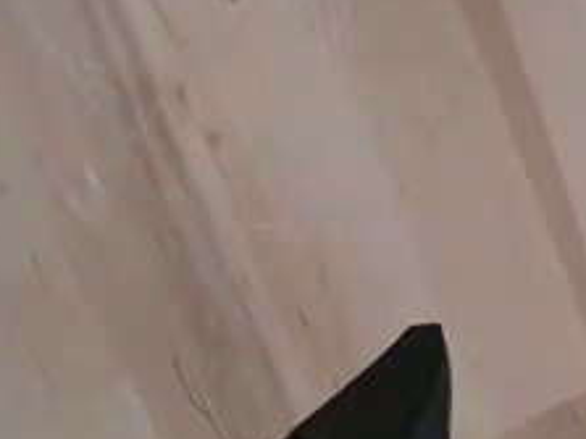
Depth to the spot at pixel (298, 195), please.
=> 25.7cm
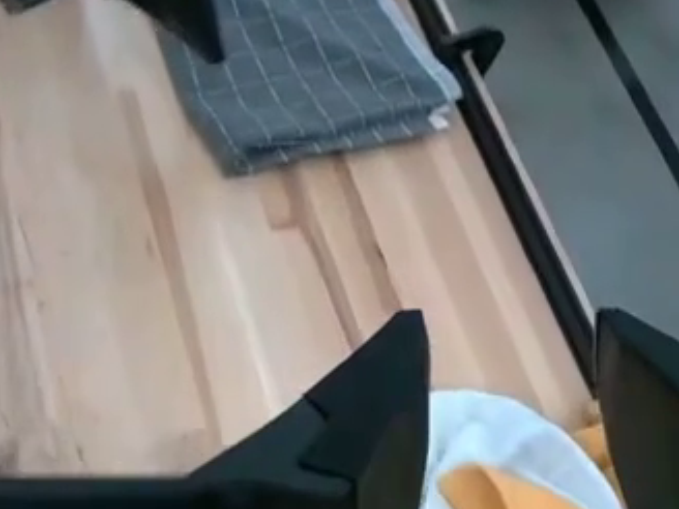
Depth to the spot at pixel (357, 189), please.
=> 61.5cm
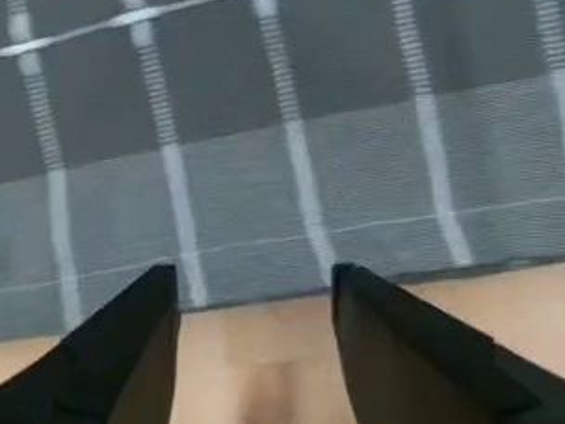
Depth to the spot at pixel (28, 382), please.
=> 6.0cm
